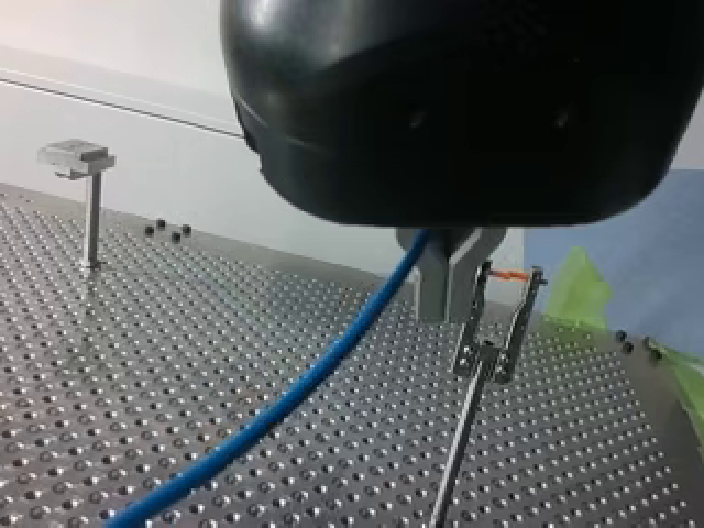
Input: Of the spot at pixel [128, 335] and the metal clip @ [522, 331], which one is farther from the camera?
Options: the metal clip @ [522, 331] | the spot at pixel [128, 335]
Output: the spot at pixel [128, 335]
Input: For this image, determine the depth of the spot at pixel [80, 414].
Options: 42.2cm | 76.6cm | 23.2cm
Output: 42.2cm
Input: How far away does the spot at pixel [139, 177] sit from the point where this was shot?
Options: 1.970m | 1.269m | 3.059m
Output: 1.269m
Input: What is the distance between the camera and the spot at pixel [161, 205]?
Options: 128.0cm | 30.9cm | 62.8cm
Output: 128.0cm
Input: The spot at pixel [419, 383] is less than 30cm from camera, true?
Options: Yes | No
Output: No
